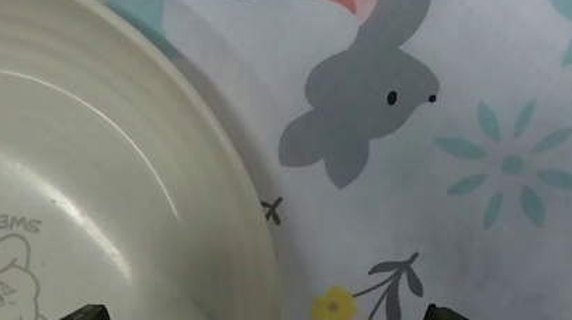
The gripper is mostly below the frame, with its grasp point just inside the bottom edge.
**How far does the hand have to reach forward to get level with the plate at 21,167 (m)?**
0.050 m

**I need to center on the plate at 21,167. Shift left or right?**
left

